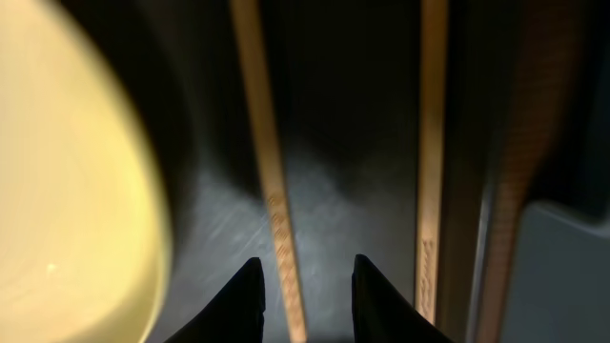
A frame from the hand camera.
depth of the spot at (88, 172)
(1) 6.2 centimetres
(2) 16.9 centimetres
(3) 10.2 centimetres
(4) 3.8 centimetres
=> (3) 10.2 centimetres
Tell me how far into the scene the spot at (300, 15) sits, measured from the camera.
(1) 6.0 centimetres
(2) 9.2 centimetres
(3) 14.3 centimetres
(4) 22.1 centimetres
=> (2) 9.2 centimetres
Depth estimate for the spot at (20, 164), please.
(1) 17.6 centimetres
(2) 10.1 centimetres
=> (2) 10.1 centimetres
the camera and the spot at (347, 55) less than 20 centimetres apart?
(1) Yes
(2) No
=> (1) Yes
